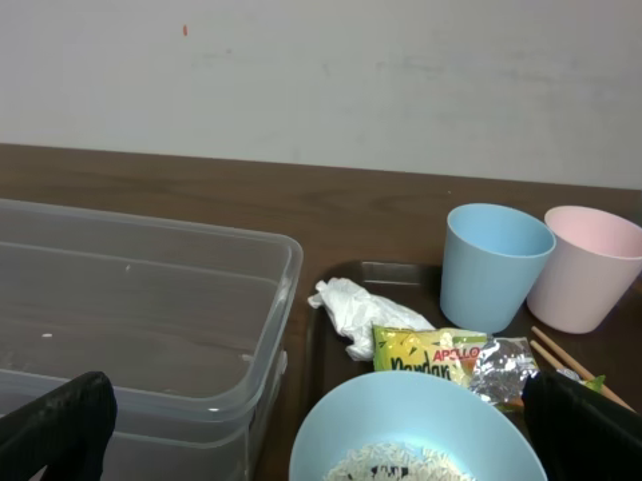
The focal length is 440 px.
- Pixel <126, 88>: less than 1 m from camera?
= Yes.
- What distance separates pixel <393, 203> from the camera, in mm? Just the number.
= 535
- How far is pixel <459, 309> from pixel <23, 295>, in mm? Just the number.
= 334
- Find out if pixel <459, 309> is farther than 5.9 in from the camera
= Yes.
